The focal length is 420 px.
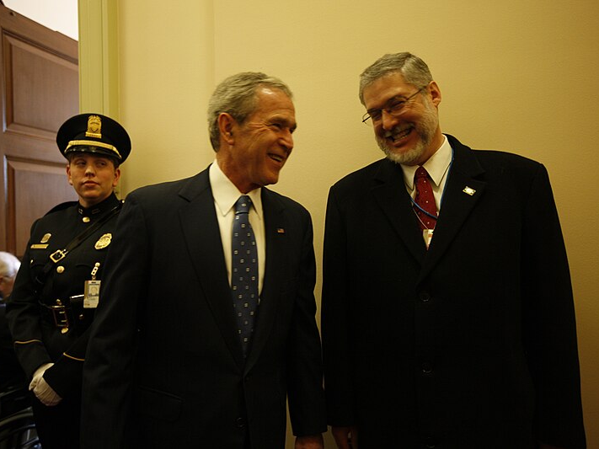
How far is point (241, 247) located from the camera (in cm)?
130

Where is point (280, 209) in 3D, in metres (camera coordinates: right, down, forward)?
(-0.07, -0.05, 1.48)

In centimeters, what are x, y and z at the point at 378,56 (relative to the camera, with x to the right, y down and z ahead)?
(35, -74, 187)

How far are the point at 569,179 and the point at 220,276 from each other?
1.43 meters

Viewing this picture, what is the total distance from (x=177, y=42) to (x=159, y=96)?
29 centimetres

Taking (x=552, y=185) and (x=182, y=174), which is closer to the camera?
(x=552, y=185)

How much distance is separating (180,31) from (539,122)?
1.73 meters

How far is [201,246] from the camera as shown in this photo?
1.26 m

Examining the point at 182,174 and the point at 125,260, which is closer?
the point at 125,260

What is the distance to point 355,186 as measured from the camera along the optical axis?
61.6 inches

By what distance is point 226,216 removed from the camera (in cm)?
135

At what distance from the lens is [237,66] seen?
2.02 m

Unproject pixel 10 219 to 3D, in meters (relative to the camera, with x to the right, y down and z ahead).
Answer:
(-1.95, -0.03, 2.77)

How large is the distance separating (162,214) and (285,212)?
16.6 inches

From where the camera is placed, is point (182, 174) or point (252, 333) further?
point (182, 174)

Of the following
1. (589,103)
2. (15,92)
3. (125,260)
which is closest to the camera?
(125,260)

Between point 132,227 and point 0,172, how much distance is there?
206cm

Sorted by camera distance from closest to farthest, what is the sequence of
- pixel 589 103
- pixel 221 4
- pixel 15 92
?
pixel 589 103, pixel 221 4, pixel 15 92

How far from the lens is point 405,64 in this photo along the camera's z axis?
56.3 inches

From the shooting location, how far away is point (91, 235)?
5.88 ft

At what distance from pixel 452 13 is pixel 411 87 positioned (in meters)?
0.63

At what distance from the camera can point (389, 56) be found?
57.0 inches

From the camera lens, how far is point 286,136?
1.40 metres
